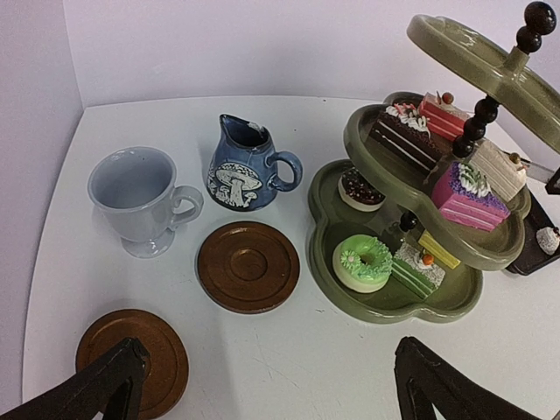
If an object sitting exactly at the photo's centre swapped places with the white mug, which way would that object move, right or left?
Left
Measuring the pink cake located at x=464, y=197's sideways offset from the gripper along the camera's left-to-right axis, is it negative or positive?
Positive
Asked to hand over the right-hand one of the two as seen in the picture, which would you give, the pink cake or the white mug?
The pink cake
